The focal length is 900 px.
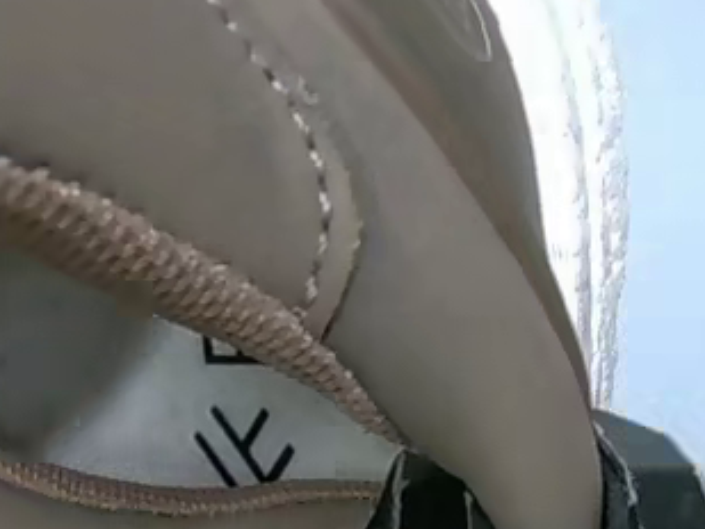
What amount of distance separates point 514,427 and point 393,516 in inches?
0.46

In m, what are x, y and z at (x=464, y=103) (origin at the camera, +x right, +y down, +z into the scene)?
(0.009, -0.013, 0.075)

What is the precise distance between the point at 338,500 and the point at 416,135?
0.047 m

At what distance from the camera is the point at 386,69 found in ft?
0.222

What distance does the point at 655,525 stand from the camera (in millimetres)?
66

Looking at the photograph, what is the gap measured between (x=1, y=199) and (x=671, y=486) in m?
0.054

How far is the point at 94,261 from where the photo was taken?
62 mm

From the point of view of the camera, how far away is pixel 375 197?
0.065 m

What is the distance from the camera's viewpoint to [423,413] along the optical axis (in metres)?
0.067

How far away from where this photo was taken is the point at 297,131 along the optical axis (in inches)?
2.53

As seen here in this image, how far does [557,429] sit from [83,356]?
0.231ft

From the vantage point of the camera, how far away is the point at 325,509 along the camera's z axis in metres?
0.096

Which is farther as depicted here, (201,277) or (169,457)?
(169,457)

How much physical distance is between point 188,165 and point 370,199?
0.013 meters

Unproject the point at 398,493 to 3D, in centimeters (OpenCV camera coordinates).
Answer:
(0.4, 1.9, 7.0)

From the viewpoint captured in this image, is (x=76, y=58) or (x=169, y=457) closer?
(x=76, y=58)

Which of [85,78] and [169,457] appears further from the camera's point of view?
[169,457]

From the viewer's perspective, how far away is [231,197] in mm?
63

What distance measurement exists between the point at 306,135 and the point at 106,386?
6.3 cm

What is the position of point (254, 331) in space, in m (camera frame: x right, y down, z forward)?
(-0.007, 0.005, 0.066)

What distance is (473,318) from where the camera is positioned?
65 millimetres
